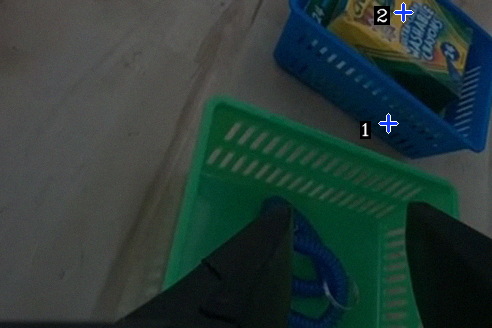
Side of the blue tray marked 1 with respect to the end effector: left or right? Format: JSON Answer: {"value": "right"}
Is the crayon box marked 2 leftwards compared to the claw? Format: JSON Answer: {"value": false}
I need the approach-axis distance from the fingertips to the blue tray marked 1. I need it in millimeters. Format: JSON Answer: {"value_mm": 200}
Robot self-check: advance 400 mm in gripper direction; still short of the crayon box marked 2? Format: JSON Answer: {"value": false}
